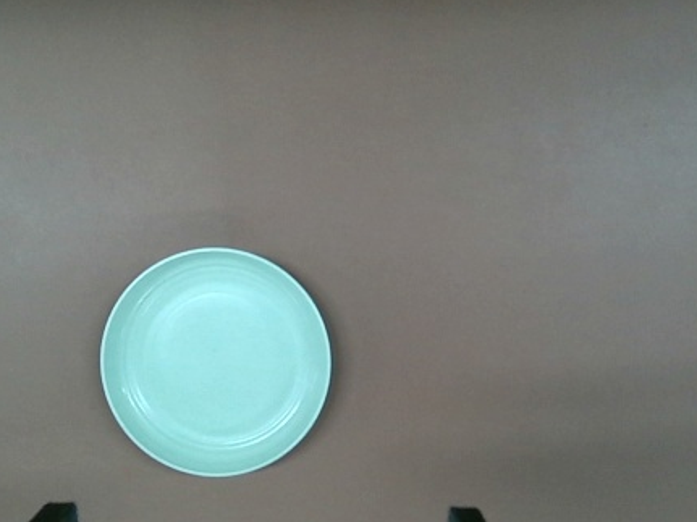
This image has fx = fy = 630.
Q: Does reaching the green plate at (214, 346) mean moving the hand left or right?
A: left
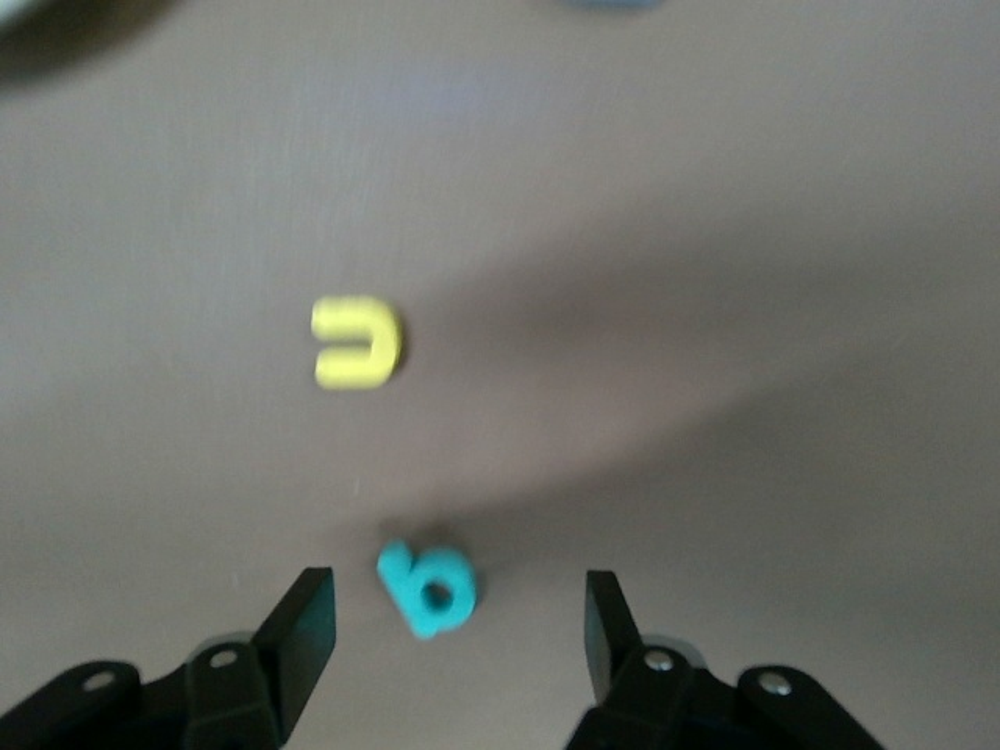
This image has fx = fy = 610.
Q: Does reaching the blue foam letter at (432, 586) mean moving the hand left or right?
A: left
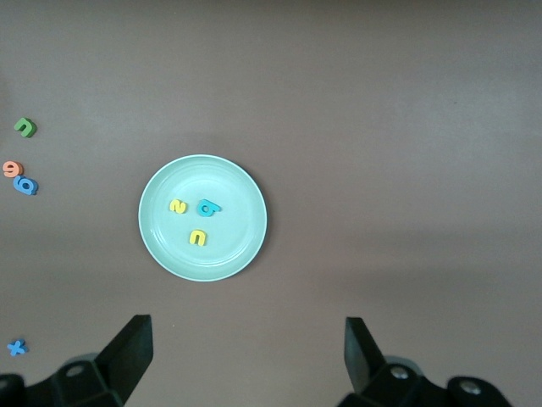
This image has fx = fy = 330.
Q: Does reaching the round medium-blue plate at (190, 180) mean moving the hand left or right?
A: left
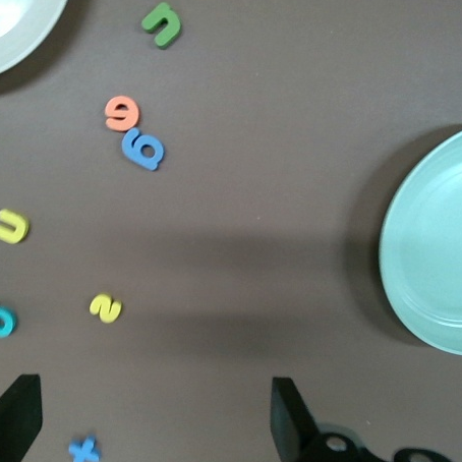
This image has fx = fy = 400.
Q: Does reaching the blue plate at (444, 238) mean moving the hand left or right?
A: right
